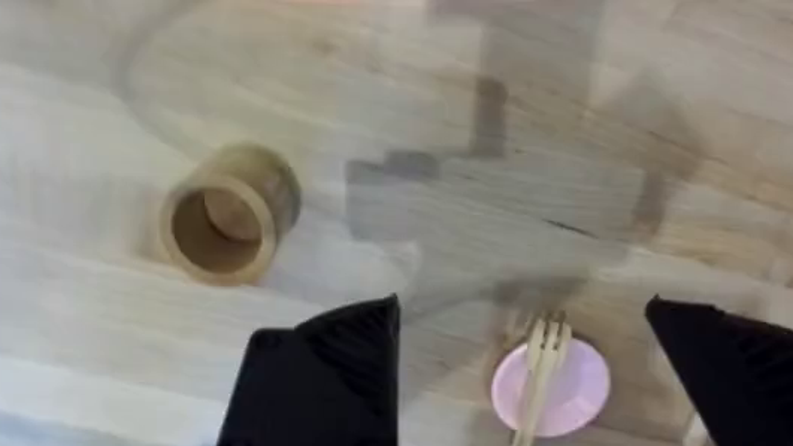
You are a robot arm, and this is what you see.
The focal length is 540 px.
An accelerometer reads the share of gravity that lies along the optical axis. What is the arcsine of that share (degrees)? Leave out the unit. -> 73
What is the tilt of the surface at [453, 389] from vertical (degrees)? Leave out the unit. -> 90
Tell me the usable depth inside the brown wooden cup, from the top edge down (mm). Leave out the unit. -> 49
